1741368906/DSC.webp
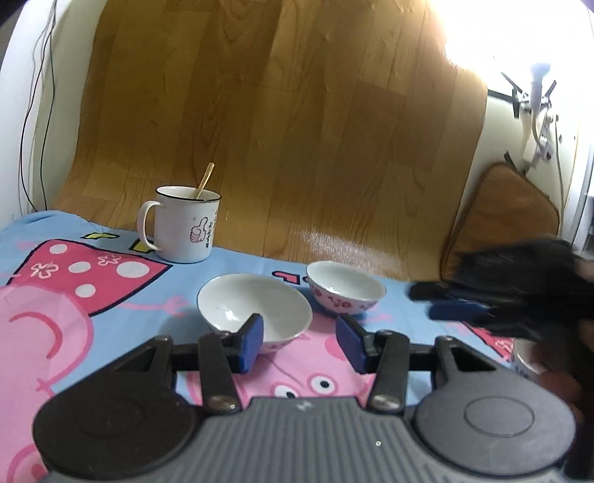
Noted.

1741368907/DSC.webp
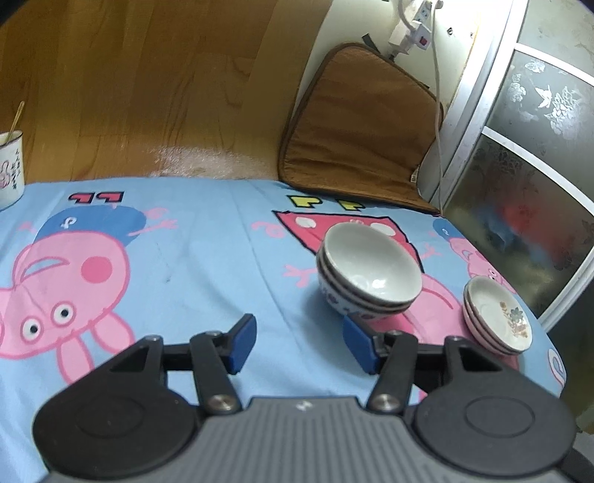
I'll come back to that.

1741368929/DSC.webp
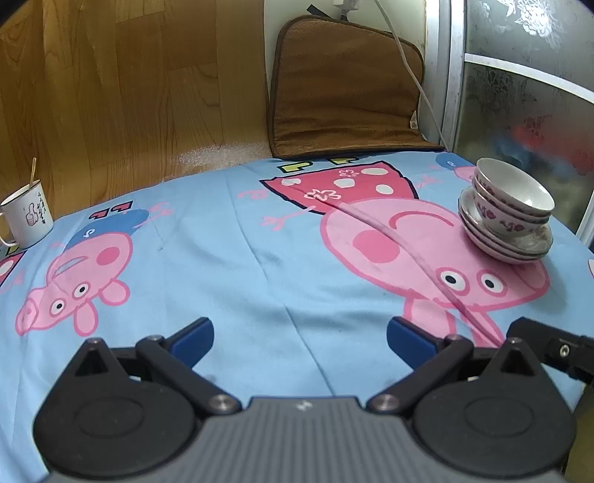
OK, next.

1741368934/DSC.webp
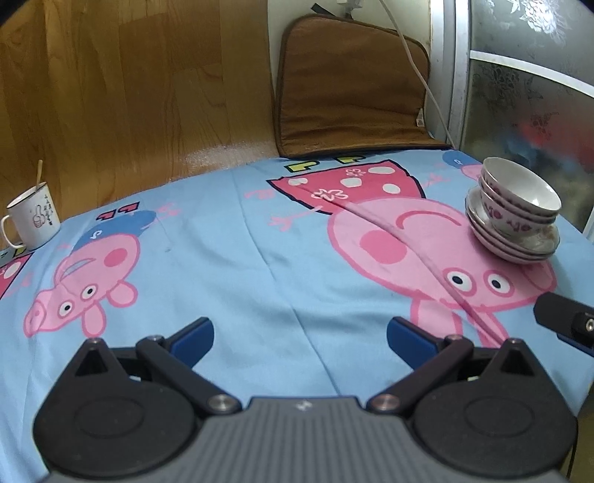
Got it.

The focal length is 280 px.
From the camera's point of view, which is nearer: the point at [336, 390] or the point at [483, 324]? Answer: The point at [336, 390].
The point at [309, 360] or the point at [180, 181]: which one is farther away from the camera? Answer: The point at [180, 181].
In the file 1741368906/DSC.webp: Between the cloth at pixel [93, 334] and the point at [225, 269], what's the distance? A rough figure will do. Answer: 197 millimeters.
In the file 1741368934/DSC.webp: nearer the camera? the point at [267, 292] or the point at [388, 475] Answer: The point at [388, 475].
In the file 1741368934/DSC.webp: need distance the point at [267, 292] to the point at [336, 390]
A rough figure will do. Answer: 90 millimeters.
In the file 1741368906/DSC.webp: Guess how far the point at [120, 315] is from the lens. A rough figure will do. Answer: 202 millimeters.
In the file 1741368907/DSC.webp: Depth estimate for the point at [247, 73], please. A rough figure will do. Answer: 362 millimeters.
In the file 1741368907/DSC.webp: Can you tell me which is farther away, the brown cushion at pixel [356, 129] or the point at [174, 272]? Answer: The brown cushion at pixel [356, 129].
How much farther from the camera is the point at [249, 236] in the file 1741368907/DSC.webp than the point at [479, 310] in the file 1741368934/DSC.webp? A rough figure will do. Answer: 113 millimeters.
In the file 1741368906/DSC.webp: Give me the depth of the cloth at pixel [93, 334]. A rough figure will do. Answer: 170 millimeters.
